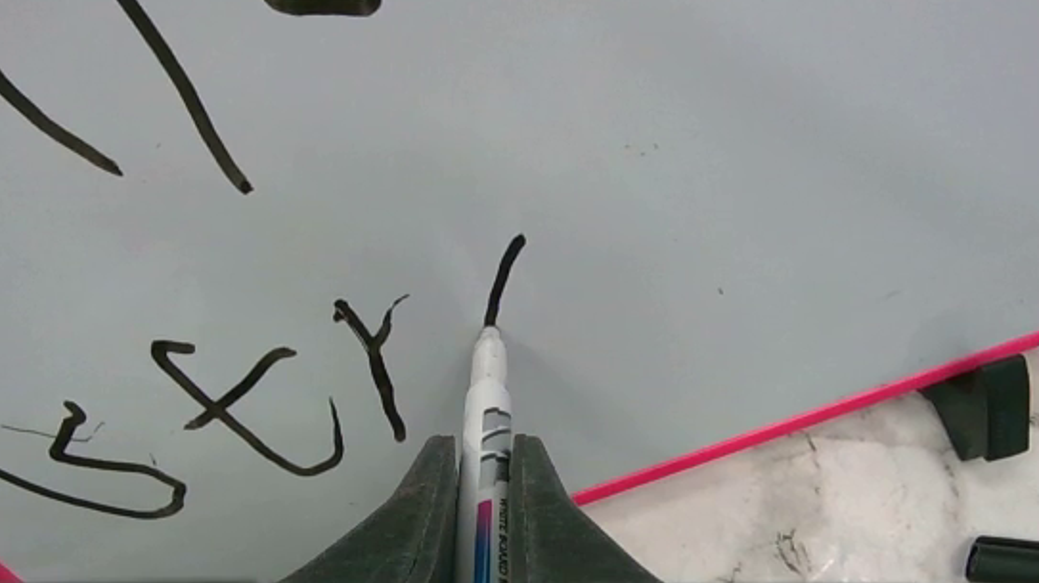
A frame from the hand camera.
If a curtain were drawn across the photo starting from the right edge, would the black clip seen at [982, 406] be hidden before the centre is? yes
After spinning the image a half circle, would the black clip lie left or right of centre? left
